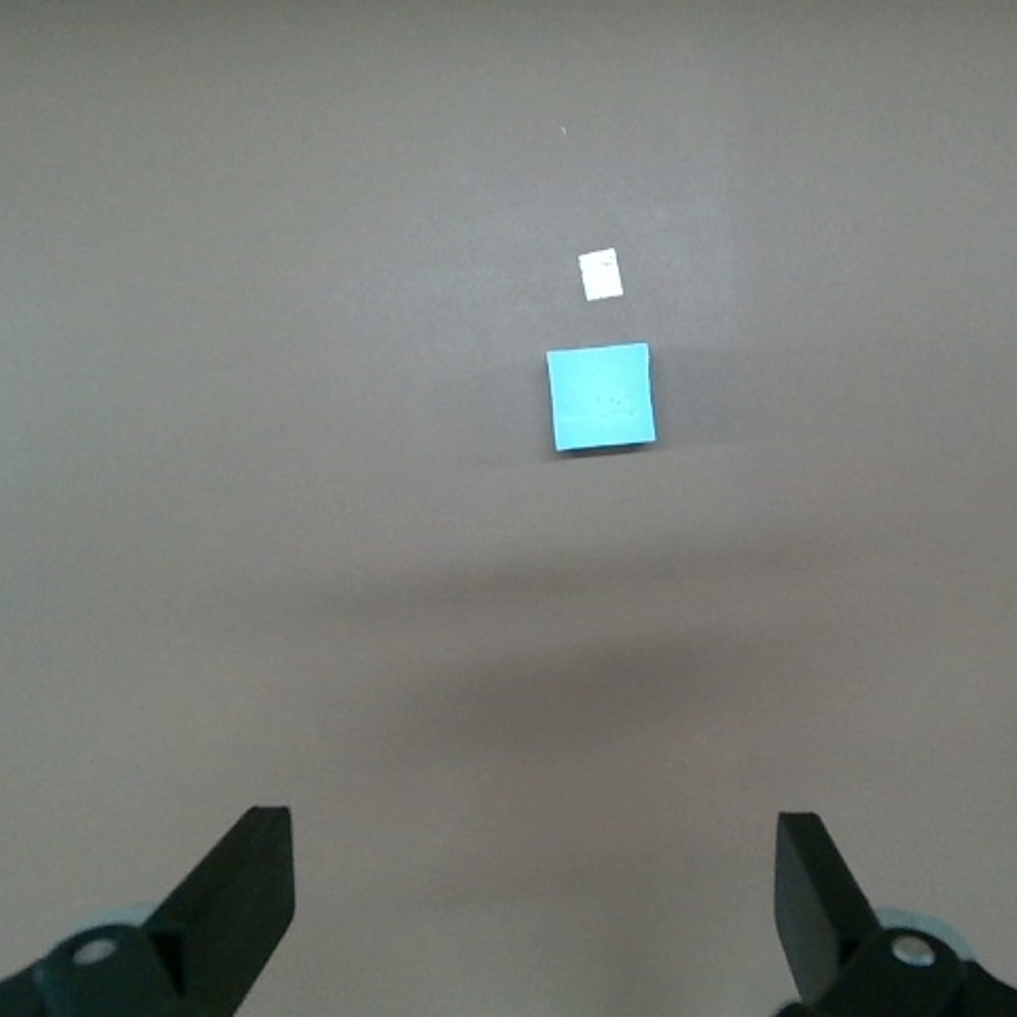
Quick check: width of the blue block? 63mm
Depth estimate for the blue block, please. 537mm
